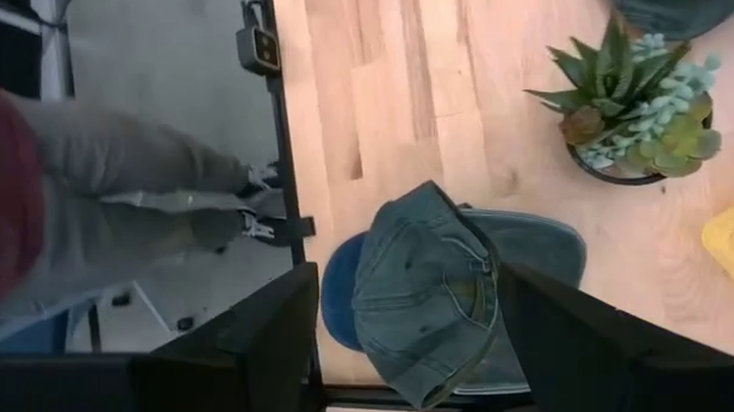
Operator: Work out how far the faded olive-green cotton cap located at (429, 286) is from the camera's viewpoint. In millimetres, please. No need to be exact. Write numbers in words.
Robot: Three hundred eighty-three millimetres
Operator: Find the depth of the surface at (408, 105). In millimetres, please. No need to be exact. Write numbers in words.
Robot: Four hundred forty-one millimetres
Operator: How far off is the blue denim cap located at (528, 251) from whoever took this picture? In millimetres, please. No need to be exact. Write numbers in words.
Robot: Three hundred fifty-three millimetres
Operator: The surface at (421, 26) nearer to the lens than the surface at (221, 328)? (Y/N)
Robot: N
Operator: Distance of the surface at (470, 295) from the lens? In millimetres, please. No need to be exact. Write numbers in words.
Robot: Three hundred eighty-one millimetres
